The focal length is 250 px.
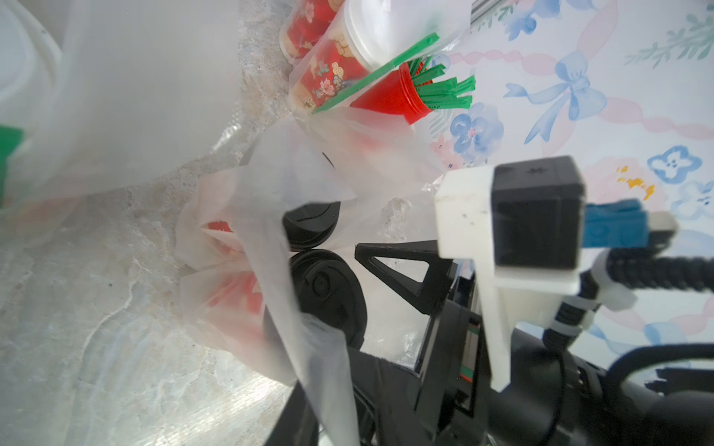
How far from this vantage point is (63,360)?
20.9 cm

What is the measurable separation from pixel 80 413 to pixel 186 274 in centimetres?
12.8

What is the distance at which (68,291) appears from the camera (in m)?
0.22

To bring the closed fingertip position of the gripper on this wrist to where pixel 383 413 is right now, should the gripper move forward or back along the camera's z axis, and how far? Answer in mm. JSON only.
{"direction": "back", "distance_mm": 27}

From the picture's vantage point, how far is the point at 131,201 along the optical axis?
0.26 meters

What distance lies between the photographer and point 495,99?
2.183 ft

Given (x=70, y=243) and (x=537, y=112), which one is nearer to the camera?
(x=70, y=243)

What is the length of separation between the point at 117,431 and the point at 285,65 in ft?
1.61

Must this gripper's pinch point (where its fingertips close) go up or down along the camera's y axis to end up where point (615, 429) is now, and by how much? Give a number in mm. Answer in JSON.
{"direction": "down", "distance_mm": 36}

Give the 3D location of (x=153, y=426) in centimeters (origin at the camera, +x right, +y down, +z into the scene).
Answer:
(-19.0, 17.8, 23.8)

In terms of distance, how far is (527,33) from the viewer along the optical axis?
0.61 meters

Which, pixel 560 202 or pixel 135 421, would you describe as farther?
pixel 135 421

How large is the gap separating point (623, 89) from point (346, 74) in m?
0.58

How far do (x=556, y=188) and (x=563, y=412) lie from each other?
10.7cm

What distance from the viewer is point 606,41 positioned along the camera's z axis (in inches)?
20.41

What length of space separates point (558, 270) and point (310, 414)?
0.09 meters

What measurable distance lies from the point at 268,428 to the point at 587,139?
782 mm

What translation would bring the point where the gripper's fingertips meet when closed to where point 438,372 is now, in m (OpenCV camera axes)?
(0.040, 0.012, 0.019)

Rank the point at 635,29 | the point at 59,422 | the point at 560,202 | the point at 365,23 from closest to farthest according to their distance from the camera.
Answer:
the point at 560,202, the point at 59,422, the point at 365,23, the point at 635,29

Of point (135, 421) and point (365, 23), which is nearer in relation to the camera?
point (135, 421)

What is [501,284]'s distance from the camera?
92 mm

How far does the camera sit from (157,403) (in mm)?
244

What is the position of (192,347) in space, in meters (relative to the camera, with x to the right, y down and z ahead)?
(-0.173, 0.123, 0.271)

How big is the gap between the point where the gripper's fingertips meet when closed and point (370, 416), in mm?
53

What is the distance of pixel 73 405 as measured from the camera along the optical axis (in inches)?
8.19

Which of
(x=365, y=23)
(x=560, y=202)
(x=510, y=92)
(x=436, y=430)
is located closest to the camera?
(x=560, y=202)

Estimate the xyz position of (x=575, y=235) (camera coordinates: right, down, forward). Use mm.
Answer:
(68, 2, 76)
